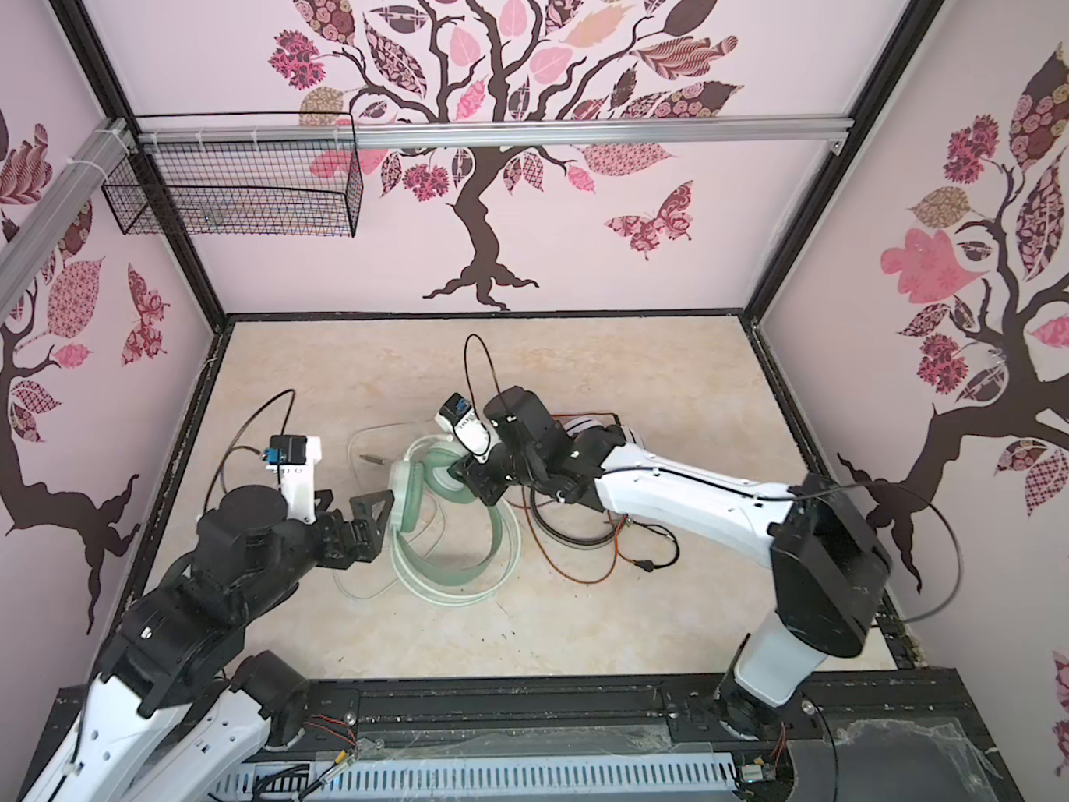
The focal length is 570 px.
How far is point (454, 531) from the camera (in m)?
0.920
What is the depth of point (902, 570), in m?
0.881
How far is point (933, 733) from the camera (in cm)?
74.4
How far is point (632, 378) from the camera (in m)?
1.131
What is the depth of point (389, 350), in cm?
117.6
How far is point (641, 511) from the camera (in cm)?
58.1
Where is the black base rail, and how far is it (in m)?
(937, 754), 0.733 m
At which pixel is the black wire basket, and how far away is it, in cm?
(236, 174), 95.8 cm
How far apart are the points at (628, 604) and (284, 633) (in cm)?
51.4
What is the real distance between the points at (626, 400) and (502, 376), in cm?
24.4
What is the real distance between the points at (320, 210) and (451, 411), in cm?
37.9
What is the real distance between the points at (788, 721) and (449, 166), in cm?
98.6
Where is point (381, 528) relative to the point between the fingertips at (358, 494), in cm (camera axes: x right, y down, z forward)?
3.6, 2.3, -6.2
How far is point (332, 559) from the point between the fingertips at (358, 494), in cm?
10.6
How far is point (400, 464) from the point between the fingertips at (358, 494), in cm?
11.8
